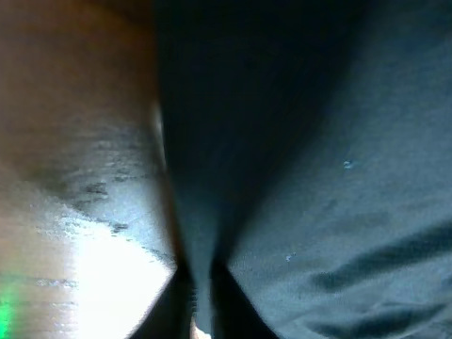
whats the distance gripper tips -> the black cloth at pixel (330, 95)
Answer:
The gap from the gripper tips to the black cloth at pixel (330, 95) is around 67 mm.
